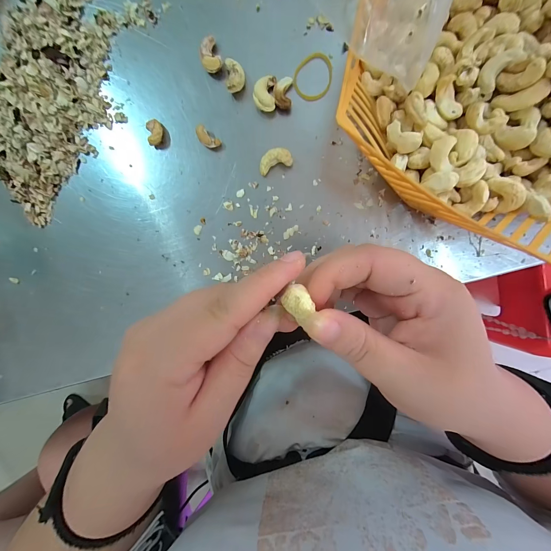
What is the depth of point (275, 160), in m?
0.200
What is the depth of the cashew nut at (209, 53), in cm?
20.4
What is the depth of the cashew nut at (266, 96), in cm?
20.4
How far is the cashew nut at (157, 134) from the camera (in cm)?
21.6
